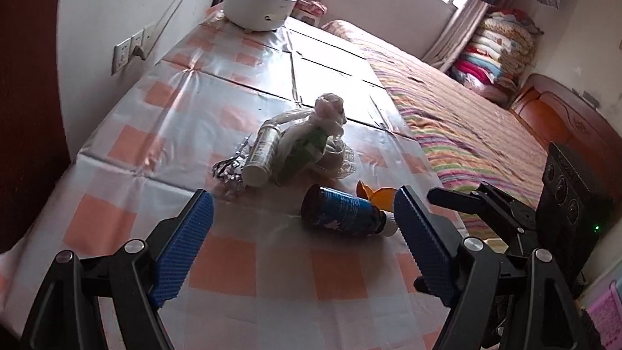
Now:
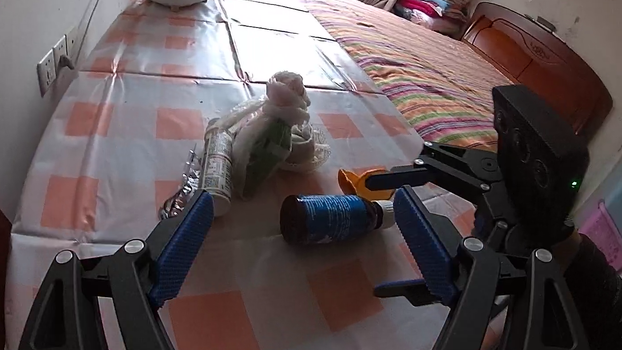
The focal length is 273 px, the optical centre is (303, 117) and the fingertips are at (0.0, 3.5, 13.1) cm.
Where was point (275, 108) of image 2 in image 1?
[318, 118]
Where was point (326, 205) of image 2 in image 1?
[341, 197]
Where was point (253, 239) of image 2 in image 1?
[276, 213]
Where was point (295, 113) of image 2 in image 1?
[333, 125]
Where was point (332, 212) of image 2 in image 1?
[344, 202]
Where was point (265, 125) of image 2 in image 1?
[308, 129]
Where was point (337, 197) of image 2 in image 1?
[351, 196]
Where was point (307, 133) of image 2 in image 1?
[339, 147]
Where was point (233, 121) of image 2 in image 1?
[285, 120]
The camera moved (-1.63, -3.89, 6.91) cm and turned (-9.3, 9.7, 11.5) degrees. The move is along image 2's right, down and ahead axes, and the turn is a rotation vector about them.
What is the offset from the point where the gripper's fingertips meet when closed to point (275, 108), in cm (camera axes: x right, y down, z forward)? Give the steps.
Same point in image 1: (318, 118)
Lens distortion: small
Without the rotation = (318, 118) rotated by (9.3, -9.7, -11.5) degrees = (267, 75)
Parallax in y = 75 - 108 = -33 px
Pixels from centre = 75 - 117 = -42 px
Depth = (focal length * move down - pixels from centre * move ahead) / parallax = (273 * (-3.89) - (-42) * 6.91) / (-33) = (-1061.97 - (-290.22)) / (-33) = -771.75 / (-33) = 23.4 cm
Right of the camera = (x - centre x) * depth / focal length = (275 - 303) * 23.4 / 273 = -2.4 cm
Down from the camera = (y - centre y) * depth / focal length = (108 - 117) * 23.4 / 273 = -0.8 cm
Offset = (right, down, depth) - fingertips = (-2.4, -0.8, 23.4) - (0.0, 3.5, 13.1) = (-2.4, -4.3, 10.3) cm
Would closing now pinch that exact spot? no
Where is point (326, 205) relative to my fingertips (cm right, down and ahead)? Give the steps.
Same point in image 1: (341, 197)
Lens distortion: small
Without the rotation = (341, 197) rotated by (9.3, -9.7, -11.5) degrees = (304, 146)
Parallax in y = 146 - 205 = -59 px
Pixels from centre = 146 - 117 = 29 px
Depth = (focal length * move down - pixels from centre * move ahead) / parallax = (273 * (-3.89) - 29 * 6.91) / (-59) = (-1061.97 - 200.39) / (-59) = -1262.36 / (-59) = 21.4 cm
Right of the camera: about 1.9 cm
Down from the camera: about 7.2 cm
Offset = (right, down, depth) - fingertips = (1.9, 7.2, 21.4) - (0.0, 3.5, 13.1) = (1.9, 3.7, 8.3) cm
Would closing now pinch that exact spot? no
